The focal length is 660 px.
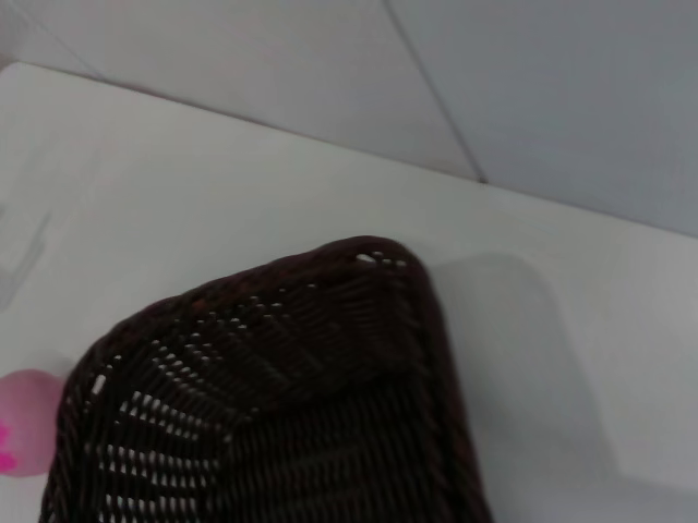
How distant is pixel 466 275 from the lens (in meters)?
0.389

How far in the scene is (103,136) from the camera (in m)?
0.598

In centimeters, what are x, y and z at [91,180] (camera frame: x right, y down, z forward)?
(-23.0, -7.2, 57.8)

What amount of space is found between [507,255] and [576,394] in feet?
0.294

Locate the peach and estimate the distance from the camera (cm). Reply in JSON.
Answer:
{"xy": [24, 418], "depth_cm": 41.4}

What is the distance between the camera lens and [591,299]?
0.353 metres

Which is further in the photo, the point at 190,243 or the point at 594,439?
the point at 190,243

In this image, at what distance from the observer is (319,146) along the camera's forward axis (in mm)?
481

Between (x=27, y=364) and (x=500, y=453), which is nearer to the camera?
(x=500, y=453)

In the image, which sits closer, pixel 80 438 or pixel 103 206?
pixel 80 438

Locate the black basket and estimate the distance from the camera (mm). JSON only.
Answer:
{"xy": [274, 404], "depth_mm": 401}

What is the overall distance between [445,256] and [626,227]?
102mm

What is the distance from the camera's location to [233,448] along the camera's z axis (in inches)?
15.77

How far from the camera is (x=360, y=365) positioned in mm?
381

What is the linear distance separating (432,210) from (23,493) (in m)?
0.333

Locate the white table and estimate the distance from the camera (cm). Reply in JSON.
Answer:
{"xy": [219, 208], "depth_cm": 49.7}

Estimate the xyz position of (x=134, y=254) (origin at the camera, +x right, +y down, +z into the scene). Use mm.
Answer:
(-172, -7, 515)

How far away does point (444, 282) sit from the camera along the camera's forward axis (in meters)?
0.393

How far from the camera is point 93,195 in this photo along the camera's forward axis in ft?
1.862
